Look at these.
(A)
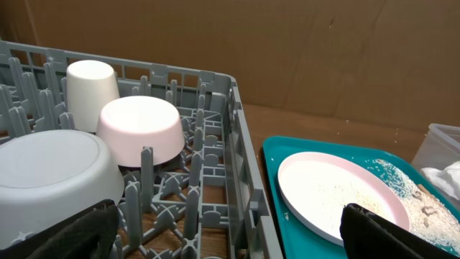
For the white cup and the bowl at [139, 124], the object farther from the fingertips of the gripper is the white cup.
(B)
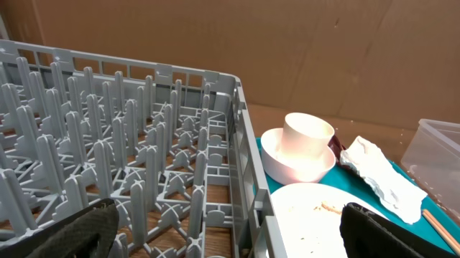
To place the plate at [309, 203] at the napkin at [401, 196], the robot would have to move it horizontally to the right in the image.
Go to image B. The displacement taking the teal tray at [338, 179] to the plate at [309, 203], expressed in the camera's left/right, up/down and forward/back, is 0.074 meters left, 0.019 meters down and 0.073 meters back.
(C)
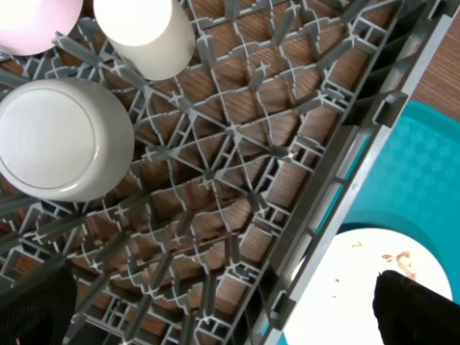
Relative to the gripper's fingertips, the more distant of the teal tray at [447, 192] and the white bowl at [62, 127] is the teal tray.
